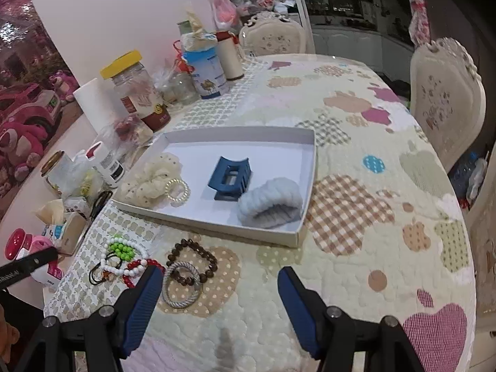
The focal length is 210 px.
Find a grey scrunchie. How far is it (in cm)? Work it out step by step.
Position in the image: (271, 202)
Edge pixels: (236, 214), (301, 195)
Size in the image = √((301 - 236)² + (214 - 195)²) = 68 px
Real size ≈ 8.1 cm
Distance = focal length · real size / size in the image = 210 · 8.1 / 68 = 25.0 cm
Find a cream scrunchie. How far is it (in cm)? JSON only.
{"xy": [150, 183], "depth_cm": 34.6}
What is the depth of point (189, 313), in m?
0.231
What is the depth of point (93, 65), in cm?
44.1
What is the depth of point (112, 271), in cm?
29.3
